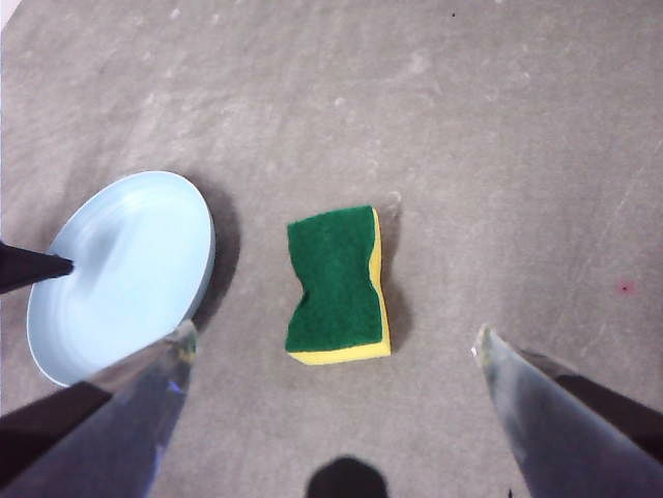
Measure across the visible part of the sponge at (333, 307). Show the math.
Real size: about 10.3 cm
Edge pixels: (325, 213), (339, 362)
Size in pixels = sqrt((339 - 325)^2 + (362 - 213)^2) = 150 px
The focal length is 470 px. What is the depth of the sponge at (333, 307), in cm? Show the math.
Depth = focal length * real size / size in pixels = 470 * 10.3 / 150 = 32.3 cm
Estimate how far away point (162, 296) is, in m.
0.40
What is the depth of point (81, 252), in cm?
45.4
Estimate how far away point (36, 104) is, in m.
0.66
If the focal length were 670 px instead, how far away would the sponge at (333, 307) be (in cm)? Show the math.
Depth = focal length * real size / size in pixels = 670 * 10.3 / 150 = 46.0 cm
